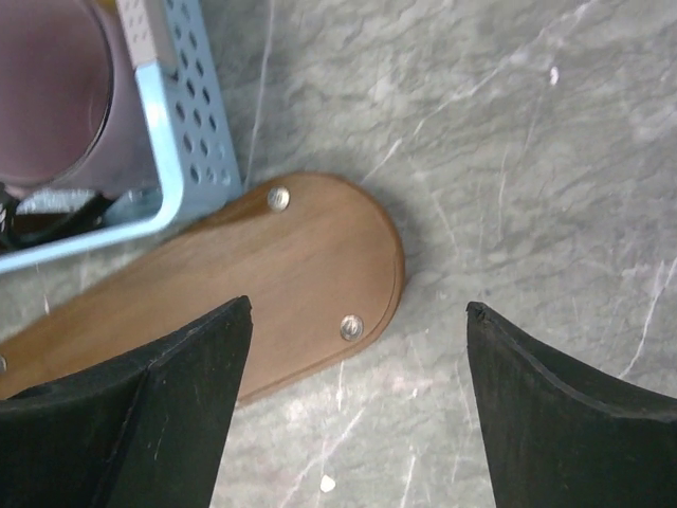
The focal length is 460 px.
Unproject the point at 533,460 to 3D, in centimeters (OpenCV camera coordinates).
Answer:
(3.5, 3.8, 8.1)

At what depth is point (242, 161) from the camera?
273 millimetres

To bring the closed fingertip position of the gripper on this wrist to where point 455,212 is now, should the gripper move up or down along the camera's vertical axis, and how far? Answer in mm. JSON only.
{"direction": "up", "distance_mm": 40}

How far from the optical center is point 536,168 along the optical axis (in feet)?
0.752

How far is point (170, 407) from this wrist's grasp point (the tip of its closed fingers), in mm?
69

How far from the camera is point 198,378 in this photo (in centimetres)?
10.7

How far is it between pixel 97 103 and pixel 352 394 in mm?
217

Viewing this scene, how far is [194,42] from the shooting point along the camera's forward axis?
0.250 metres

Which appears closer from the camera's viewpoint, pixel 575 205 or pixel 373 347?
pixel 575 205

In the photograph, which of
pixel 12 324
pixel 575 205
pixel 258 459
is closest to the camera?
pixel 575 205

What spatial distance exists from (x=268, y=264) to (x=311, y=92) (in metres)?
0.098

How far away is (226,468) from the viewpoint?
11.85 inches

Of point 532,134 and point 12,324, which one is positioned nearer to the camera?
point 532,134

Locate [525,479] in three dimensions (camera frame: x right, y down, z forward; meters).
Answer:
(0.036, 0.044, 0.086)

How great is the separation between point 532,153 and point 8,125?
0.824ft

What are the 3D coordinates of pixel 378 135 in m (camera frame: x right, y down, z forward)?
(0.022, -0.064, 0.249)

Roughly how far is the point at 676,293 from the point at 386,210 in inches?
6.08

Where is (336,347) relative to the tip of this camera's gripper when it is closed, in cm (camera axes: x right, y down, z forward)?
(-0.6, 3.1, 9.2)

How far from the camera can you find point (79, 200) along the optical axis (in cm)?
27.7

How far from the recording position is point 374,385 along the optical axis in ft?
0.875

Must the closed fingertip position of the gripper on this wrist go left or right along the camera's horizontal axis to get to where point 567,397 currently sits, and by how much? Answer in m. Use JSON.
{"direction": "right", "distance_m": 0.030}

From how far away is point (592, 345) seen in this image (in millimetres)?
232

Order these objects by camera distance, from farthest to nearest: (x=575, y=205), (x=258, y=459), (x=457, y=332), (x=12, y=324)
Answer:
(x=12, y=324)
(x=258, y=459)
(x=457, y=332)
(x=575, y=205)

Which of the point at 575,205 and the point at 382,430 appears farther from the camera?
the point at 382,430

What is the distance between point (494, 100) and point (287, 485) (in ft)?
0.847

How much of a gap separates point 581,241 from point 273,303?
0.164m

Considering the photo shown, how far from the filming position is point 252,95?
0.266 meters
